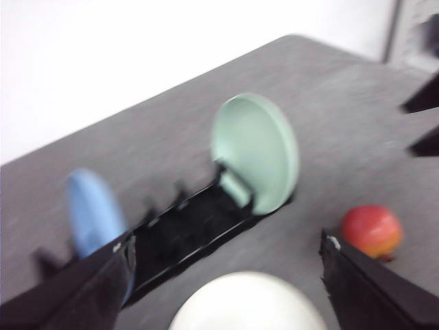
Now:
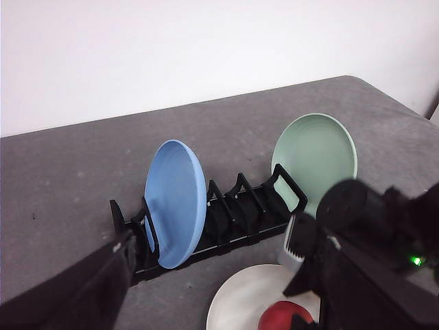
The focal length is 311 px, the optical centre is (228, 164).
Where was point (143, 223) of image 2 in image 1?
hidden
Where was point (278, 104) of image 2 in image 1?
[220, 86]
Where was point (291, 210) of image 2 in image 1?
[242, 206]
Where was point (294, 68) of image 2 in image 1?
[228, 42]
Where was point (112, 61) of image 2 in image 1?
[15, 89]
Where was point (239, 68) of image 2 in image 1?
[166, 57]
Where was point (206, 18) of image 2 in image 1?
[108, 13]
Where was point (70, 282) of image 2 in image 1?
on the gripper
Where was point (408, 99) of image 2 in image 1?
[361, 42]
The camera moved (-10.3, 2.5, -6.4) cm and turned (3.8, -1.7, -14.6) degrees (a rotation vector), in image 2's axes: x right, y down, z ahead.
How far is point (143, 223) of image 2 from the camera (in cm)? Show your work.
Match in image 1: hidden, so can't triangulate
Depth ≈ 55.1 cm
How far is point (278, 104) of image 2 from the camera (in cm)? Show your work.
Match in image 1: (220, 86)
Lens distortion: small
Corrected for the turn = (220, 86) rotated by (-3.8, 1.7, 14.6) degrees = (246, 109)
Shift in x = 246 - 278 = -32 px
Pixels from centre = 246 - 228 = 18 px
Depth = (focal length · move right - pixels from centre · move ahead) / shift = (311 · (-10.3) - 18 · (-6.4)) / (-32) = (-3203.3 - (-115.2)) / (-32) = -3088.1 / (-32) = 96.5 cm
